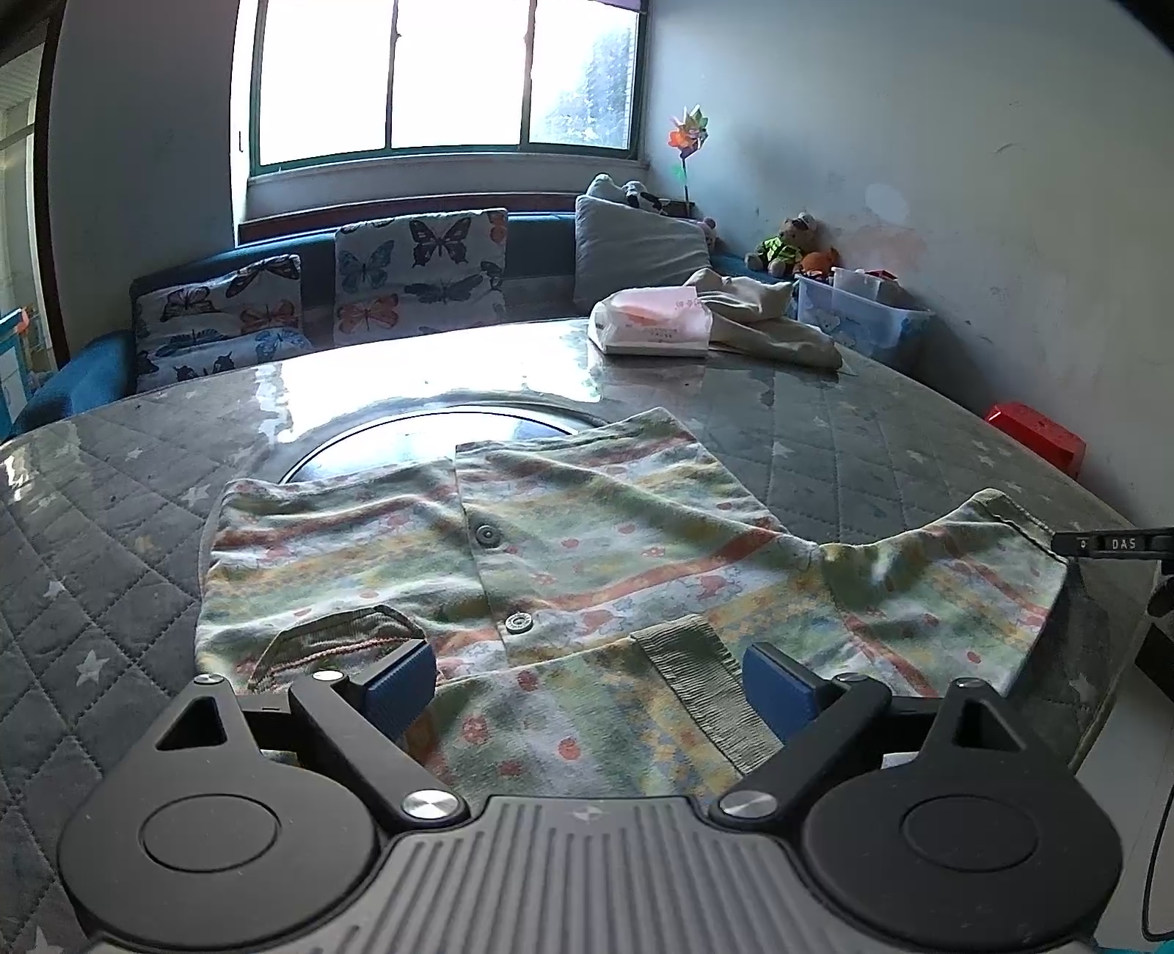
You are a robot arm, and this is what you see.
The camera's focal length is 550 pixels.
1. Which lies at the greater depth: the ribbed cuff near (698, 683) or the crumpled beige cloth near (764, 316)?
crumpled beige cloth
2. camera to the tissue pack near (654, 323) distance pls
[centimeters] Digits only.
55.8
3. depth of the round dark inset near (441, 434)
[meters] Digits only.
0.406
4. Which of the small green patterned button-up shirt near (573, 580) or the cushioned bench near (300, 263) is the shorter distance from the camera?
small green patterned button-up shirt
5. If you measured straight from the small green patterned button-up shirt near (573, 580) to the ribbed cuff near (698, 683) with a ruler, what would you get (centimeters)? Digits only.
8.8
